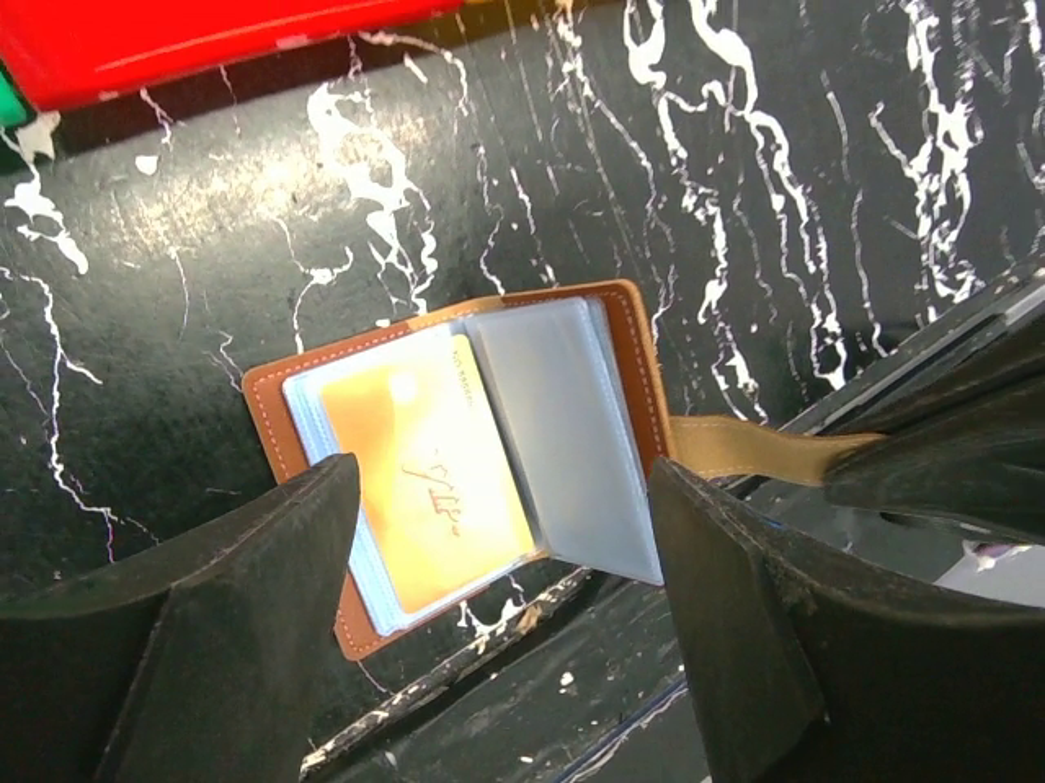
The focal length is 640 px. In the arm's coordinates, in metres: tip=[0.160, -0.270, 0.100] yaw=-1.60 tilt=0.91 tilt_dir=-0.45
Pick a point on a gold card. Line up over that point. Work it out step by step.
Gold card: pixel (428, 491)
Spot straight below the gripper: (399, 436)
Offset right in the image ≈ 0.010 m
Offset up in the image ≈ -0.021 m
Image right, in the arm's axes = (cos(yaw), sin(yaw)) = (cos(-1.60), sin(-1.60)) = (-0.029, -1.000)
Image up, in the arm's axes = (-sin(yaw), cos(yaw)) = (1.000, -0.029)
Move = offset right × image right + offset up × image up = 0.010 × (-0.029, -1.000) + (-0.021) × (1.000, -0.029) = (-0.021, -0.009) m
New position = tip + move = (0.160, -0.270) + (-0.021, -0.009) = (0.139, -0.279) m
Length of the move = √((-0.021)² + (-0.009)²) = 0.023 m
Already lined up (within 0.02 m)? 0.023 ≥ 0.02, so no
